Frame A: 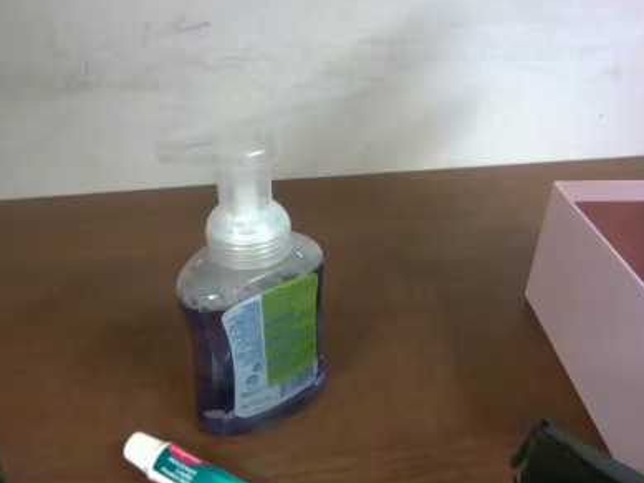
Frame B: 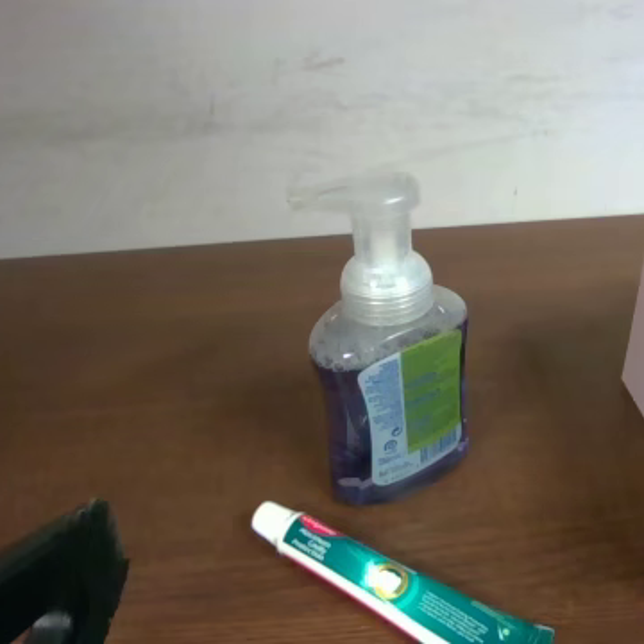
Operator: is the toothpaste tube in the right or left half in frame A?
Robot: Left
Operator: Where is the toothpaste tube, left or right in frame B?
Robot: Right
